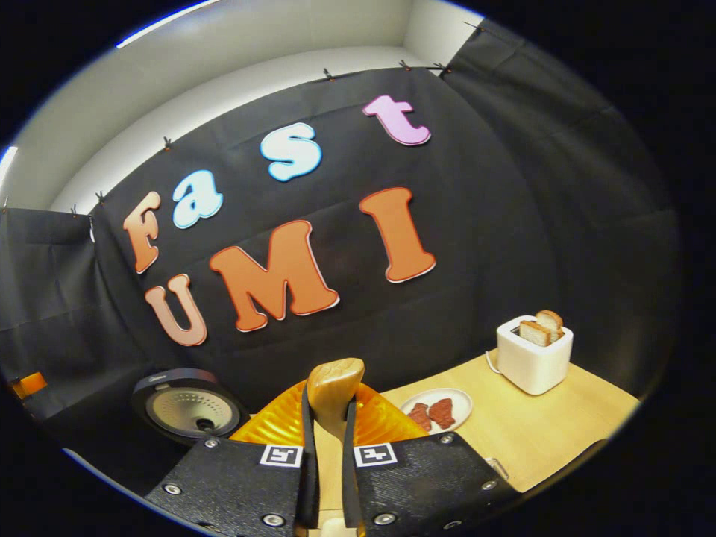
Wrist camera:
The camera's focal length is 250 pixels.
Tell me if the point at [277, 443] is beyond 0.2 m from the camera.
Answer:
No
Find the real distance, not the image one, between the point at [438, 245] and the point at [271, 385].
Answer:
0.783 m
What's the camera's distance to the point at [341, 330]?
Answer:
0.713 m
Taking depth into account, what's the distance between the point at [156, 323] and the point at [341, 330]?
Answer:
0.797 m
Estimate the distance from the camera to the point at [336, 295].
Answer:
0.701 m
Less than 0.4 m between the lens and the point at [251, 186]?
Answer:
No
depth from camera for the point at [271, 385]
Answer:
0.739 m
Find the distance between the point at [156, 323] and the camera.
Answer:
0.727 m
